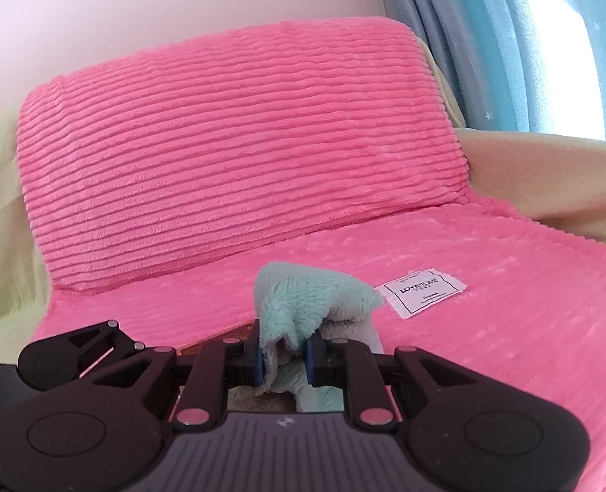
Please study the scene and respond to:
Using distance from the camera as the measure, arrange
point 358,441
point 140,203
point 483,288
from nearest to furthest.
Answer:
point 358,441 < point 483,288 < point 140,203

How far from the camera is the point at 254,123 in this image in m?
0.507

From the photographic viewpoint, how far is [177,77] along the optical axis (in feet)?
1.566

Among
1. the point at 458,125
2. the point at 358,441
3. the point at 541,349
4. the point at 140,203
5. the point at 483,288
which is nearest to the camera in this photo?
the point at 358,441

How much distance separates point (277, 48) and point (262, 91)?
10.9cm

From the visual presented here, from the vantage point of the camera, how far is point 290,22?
54.6 centimetres

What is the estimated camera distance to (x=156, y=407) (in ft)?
0.213

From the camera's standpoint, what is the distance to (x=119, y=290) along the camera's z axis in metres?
0.477

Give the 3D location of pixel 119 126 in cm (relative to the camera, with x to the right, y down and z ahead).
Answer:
(-31.6, -21.4, 45.1)

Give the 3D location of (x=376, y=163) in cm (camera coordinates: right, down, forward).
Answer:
(13.5, -15.3, 55.2)

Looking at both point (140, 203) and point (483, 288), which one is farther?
point (140, 203)

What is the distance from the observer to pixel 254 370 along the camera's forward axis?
9.1 cm

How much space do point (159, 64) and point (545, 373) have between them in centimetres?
70.8

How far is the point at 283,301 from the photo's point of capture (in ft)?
0.366

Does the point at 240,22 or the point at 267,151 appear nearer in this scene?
the point at 267,151

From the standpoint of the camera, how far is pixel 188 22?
0.651 metres

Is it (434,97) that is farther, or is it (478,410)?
(434,97)

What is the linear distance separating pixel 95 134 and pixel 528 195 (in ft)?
2.593

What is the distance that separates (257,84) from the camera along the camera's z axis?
50.5 centimetres

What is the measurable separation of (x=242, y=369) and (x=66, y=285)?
0.564 metres

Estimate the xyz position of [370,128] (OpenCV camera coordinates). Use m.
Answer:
(0.126, -0.220, 0.548)

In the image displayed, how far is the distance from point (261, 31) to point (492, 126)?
21.23 inches

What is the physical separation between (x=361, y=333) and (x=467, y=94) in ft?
2.364
